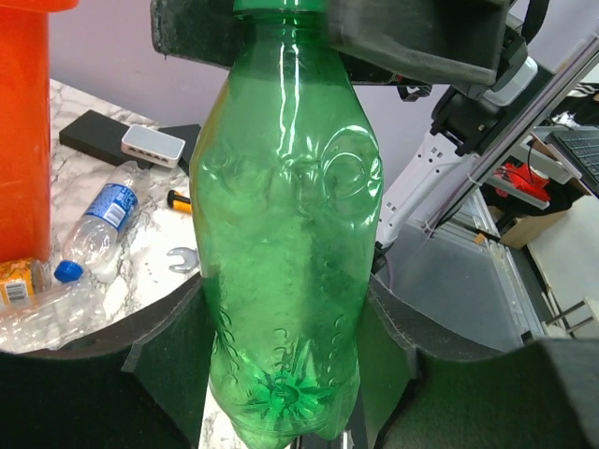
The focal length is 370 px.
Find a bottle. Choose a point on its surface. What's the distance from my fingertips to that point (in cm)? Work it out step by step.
Where the fingertips would meet: at (285, 275), depth ~ 14.9 cm
Bottle: at (285, 180), depth ~ 9.8 cm
Ahead = object depth - fingertip depth = 9.8 - 14.9 = -5.1 cm
Right of the fingertips ~ 0.2 cm
Down from the fingertips ~ -3.2 cm
Straight-line distance = sqrt(ahead**2 + right**2 + down**2) = sqrt((-5.1)**2 + 0.2**2 + (-3.2)**2) = 6.0 cm
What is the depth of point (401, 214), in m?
0.592
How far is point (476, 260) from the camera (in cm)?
97.4
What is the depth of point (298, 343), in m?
0.122
